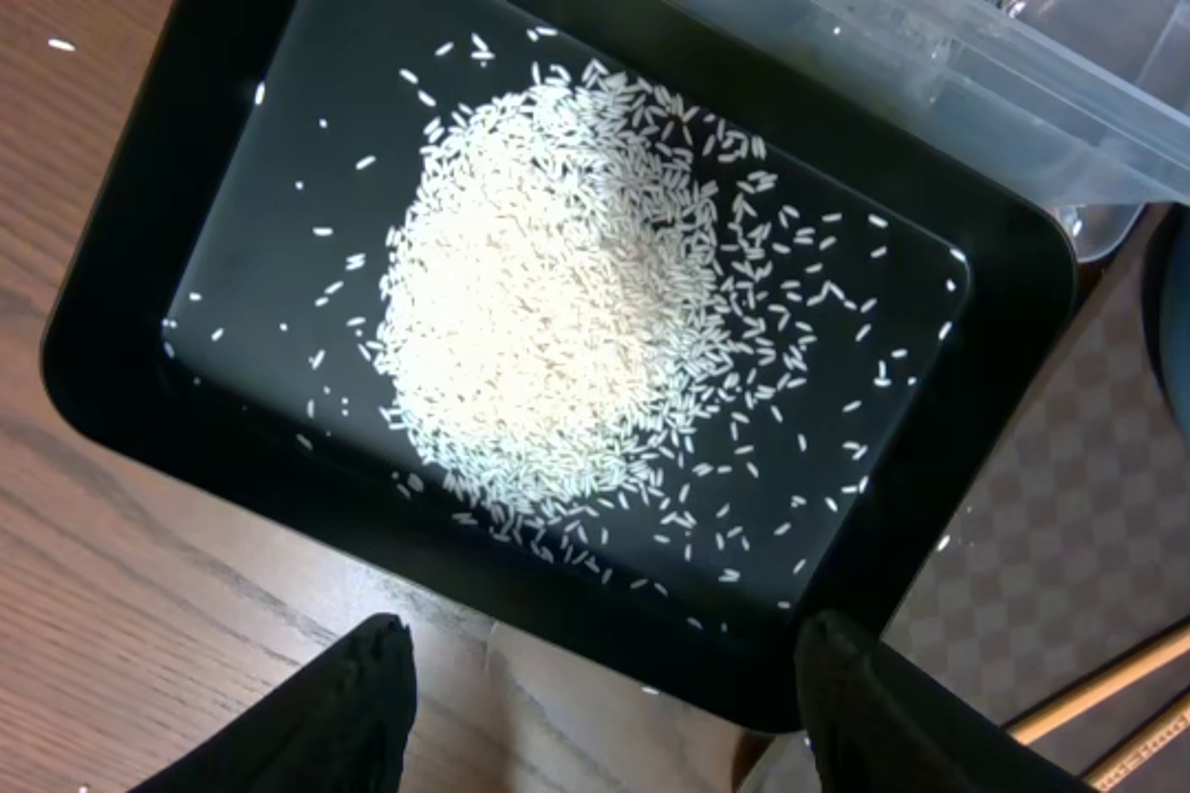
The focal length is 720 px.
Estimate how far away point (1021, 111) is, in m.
0.17
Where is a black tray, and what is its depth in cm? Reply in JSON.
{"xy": [195, 408], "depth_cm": 25.0}
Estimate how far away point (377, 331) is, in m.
0.25
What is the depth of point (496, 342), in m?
0.25
